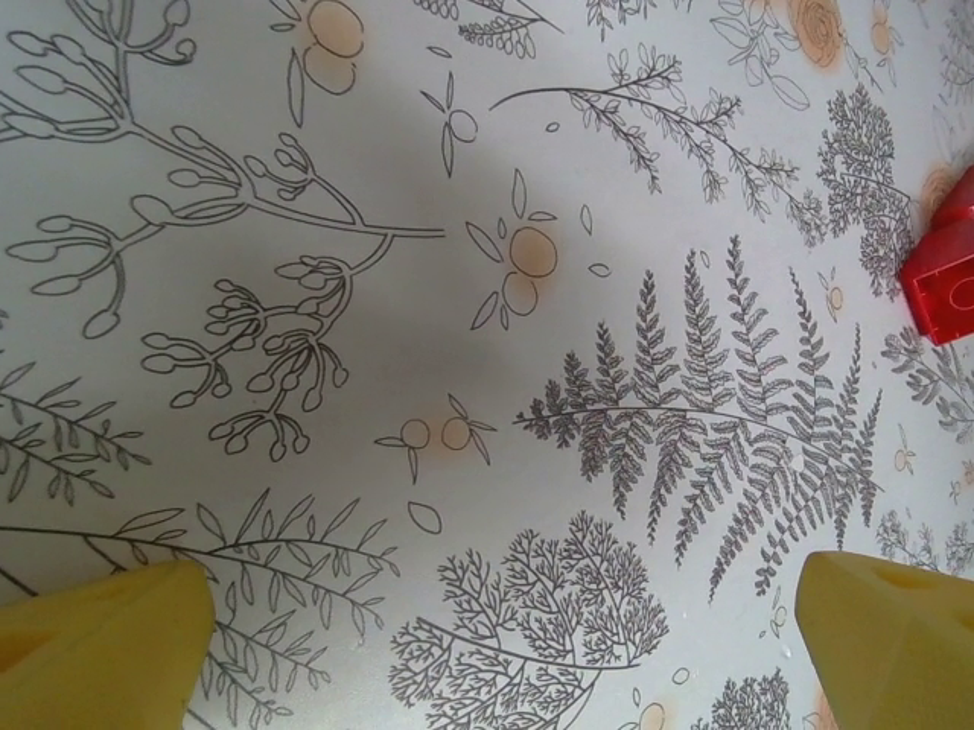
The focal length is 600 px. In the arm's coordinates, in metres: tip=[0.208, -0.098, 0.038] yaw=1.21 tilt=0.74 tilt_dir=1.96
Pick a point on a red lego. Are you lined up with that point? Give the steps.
Red lego: pixel (938, 269)
Going straight down, the gripper lands at: (424, 544)
Gap right in the picture ≈ 0.195 m
Gap up in the picture ≈ 0.069 m
Picture right, in the arm's axes = (cos(yaw), sin(yaw)) = (cos(1.21), sin(1.21)) = (0.353, 0.936)
Picture up, in the arm's axes = (-sin(yaw), cos(yaw)) = (-0.936, 0.353)
Move = gap right × picture right + gap up × picture up = 0.195 × (0.353, 0.936) + 0.069 × (-0.936, 0.353) = (0.004, 0.207) m
Goal = tip + move = (0.208, -0.098) + (0.004, 0.207) = (0.212, 0.109) m
Distance to move = √(0.004² + 0.207²) = 0.207 m
Lined up (within 0.02 m)? 0.207 ≥ 0.02, so no
